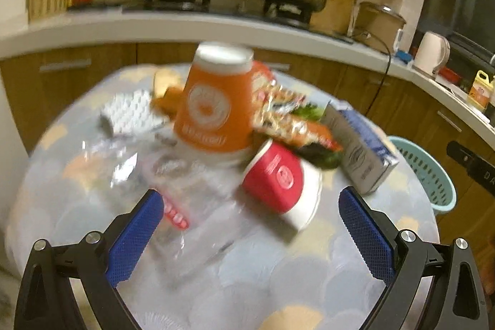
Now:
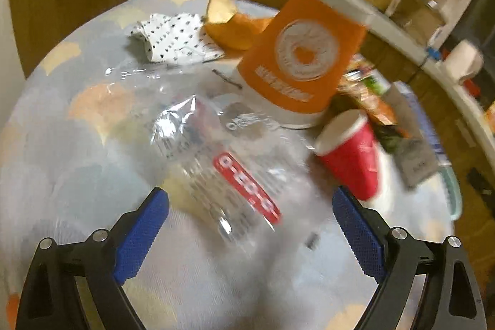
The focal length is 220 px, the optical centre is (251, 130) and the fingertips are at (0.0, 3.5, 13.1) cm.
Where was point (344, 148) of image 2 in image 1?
[252, 173]
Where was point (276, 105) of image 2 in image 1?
[203, 150]
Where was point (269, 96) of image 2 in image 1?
[197, 145]
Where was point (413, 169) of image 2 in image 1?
[362, 176]
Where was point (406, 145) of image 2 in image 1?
[351, 156]
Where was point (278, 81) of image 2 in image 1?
[198, 132]
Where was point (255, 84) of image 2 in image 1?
[186, 138]
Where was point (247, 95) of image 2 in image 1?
[179, 148]
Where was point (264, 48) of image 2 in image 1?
[183, 110]
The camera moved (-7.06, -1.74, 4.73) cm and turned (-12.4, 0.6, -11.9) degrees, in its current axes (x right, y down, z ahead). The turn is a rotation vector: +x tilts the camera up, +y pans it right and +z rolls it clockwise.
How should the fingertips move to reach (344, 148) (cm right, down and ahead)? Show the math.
Match in image 1: (252, 173)
Lens distortion: small
Corrected for the turn = (252, 173) rotated by (12.4, -0.6, 11.9) degrees = (246, 124)
Disparity in x = 246 - 344 = -98 px
Pixels from centre = 246 - 251 = -5 px
Depth = (focal length * move right - pixels from centre * move ahead) / disparity = (220 * (-7.06) - (-5) * 4.73) / (-98) = (-1553.2 - (-23.65)) / (-98) = -1529.55 / (-98) = 15.6 cm
Right of the camera ≈ 7.0 cm
Down from the camera ≈ 1.4 cm
Offset = (right, down, depth) - fingertips = (7.0, 1.4, 15.6) - (0.0, 3.5, 13.1) = (7.0, -2.1, 2.5) cm
If I closed now, would that point be between the fingertips? no
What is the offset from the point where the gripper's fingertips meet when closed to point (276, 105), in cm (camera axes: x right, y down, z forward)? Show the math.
Match in image 1: (203, 150)
Lens distortion: small
Corrected for the turn = (203, 150) rotated by (12.4, -0.6, 11.9) degrees = (202, 92)
Disparity in x = 202 - 276 = -74 px
Pixels from centre = 202 - 251 = -49 px
Depth = (focal length * move right - pixels from centre * move ahead) / disparity = (220 * (-7.06) - (-49) * 4.73) / (-74) = (-1553.2 - (-231.77)) / (-74) = -1321.43 / (-74) = 17.9 cm
Right of the camera = (x - centre x) * depth / focal length = (276 - 251) * 17.9 / 220 = 2.0 cm
Down from the camera = (y - centre y) * depth / focal length = (105 - 130) * 17.9 / 220 = -2.0 cm
Offset = (right, down, depth) - fingertips = (2.0, -2.0, 17.9) - (0.0, 3.5, 13.1) = (2.0, -5.5, 4.8) cm
If I closed now, would that point be between the fingertips? no
